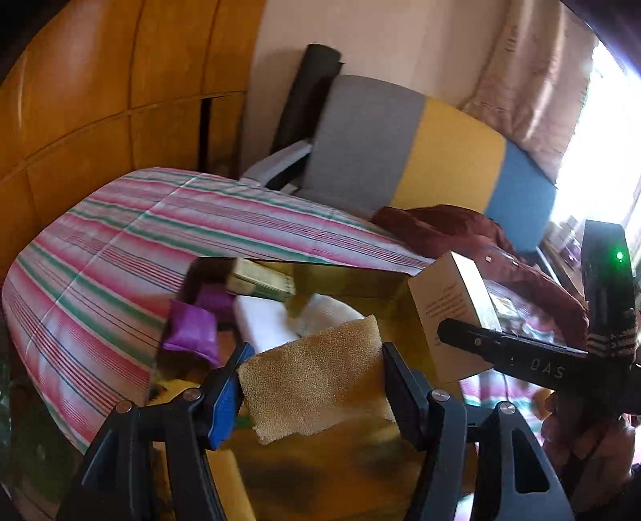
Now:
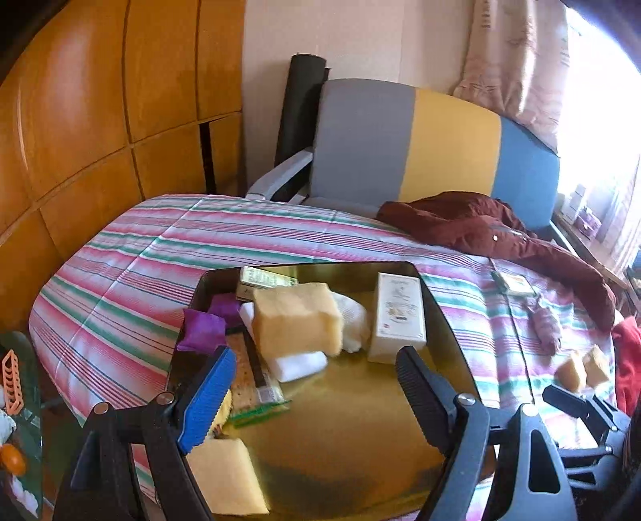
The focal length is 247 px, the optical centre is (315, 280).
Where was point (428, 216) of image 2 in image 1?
[425, 227]
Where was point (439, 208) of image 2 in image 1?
[436, 221]
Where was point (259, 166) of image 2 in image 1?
[254, 148]
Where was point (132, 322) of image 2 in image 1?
[109, 304]
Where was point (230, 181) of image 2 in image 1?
[223, 161]
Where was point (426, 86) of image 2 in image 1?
[438, 96]
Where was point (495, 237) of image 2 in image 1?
[488, 258]
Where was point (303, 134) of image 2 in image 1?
[304, 123]
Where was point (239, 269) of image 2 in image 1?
[233, 259]
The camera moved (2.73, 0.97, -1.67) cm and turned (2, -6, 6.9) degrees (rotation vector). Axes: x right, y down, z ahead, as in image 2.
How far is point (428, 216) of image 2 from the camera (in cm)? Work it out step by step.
Same point in image 1: (425, 227)
Lens distortion: too large to triangulate
Estimated depth ~ 40.8 cm
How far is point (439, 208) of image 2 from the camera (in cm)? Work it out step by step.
Same point in image 1: (436, 221)
Lens distortion: too large to triangulate
Estimated depth ~ 52.2 cm
